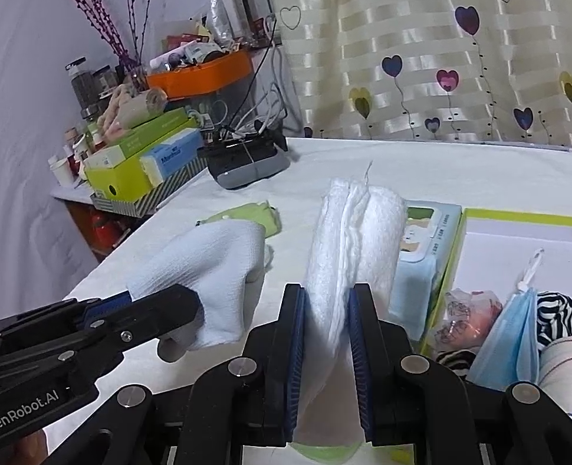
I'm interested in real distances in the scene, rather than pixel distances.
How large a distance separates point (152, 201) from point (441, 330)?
607 mm

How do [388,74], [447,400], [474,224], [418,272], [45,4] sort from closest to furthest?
1. [447,400]
2. [418,272]
3. [474,224]
4. [388,74]
5. [45,4]

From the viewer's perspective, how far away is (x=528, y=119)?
0.58 meters

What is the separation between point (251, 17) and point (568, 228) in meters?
0.95

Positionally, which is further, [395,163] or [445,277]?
[395,163]

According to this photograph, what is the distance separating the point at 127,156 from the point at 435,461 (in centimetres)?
77.8

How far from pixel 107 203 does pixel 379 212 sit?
0.76 m

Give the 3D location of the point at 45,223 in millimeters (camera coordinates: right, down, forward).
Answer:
(-876, -12, 1108)

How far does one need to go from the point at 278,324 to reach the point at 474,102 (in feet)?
2.53

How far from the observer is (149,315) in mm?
145

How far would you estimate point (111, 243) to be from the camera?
121.0 cm

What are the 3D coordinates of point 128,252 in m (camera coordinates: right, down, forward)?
(-0.266, 0.036, 0.571)

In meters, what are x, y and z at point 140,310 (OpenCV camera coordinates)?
(-0.063, 0.034, 0.145)

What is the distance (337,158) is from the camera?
24.93 inches

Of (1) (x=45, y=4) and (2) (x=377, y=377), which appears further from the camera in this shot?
(1) (x=45, y=4)

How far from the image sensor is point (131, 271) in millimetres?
521

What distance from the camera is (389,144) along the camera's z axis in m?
0.62

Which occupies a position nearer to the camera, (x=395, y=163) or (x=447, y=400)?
(x=447, y=400)

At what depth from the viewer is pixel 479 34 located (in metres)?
0.58

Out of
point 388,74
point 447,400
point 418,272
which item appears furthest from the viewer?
point 388,74

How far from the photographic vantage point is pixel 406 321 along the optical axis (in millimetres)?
279

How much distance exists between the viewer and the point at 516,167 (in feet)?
1.51

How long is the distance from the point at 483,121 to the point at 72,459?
0.85 metres
